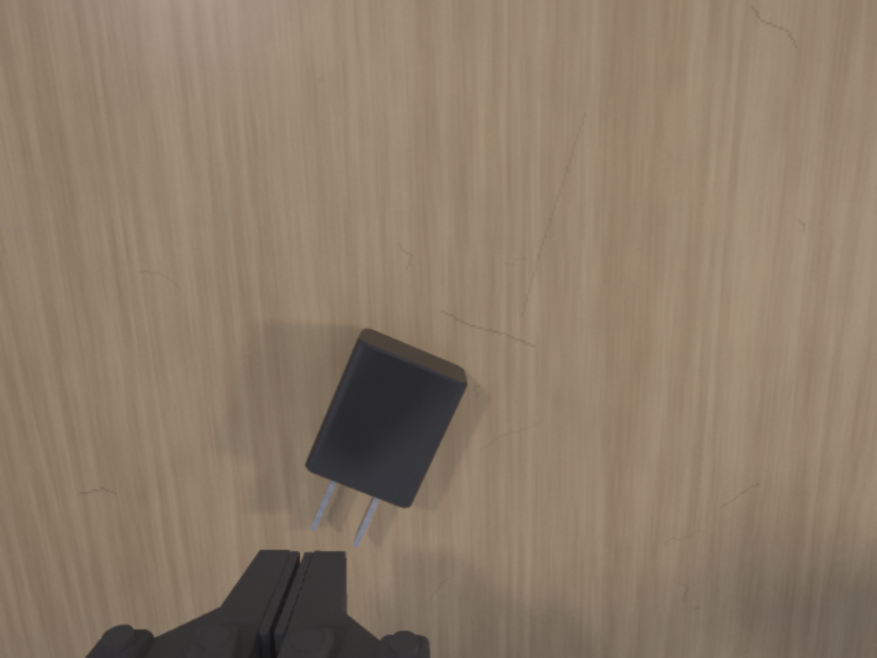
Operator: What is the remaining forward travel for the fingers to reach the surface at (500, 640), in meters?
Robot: 0.051 m
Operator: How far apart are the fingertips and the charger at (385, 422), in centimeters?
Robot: 4.3 cm
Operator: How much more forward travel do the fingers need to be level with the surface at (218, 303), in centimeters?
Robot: 5.2 cm
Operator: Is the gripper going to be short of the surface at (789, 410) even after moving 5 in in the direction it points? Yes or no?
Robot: no
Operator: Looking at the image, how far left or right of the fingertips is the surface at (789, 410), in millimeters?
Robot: 129 mm to the right
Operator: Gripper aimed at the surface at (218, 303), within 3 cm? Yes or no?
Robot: no
